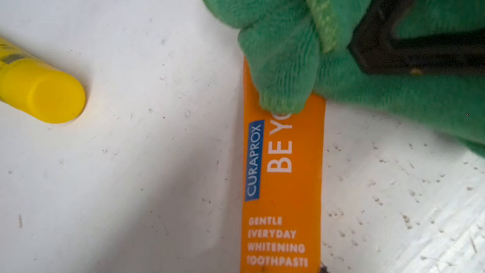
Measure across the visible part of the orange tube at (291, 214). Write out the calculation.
Physical size ≈ 3.0 cm
Edge pixels: (242, 213), (321, 215)
Apparent size = √((321 − 242)² + (215 − 213)²) = 79 px
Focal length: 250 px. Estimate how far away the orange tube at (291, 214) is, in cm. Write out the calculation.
Distance = focal length × physical size ÷ apparent size = 250 × 3.0 ÷ 79 = 9.5 cm
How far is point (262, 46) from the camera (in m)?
0.09
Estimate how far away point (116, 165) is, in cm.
14.1
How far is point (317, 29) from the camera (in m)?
0.07
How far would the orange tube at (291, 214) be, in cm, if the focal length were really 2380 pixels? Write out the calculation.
Distance = focal length × physical size ÷ apparent size = 2380 × 3.0 ÷ 79 = 90.4 cm
